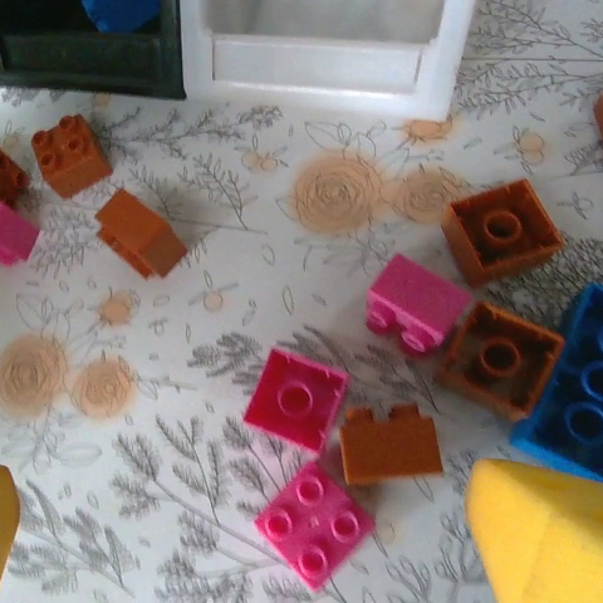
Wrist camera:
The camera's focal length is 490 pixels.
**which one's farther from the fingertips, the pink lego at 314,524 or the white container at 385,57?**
white container

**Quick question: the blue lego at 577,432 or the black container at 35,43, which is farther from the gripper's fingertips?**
black container

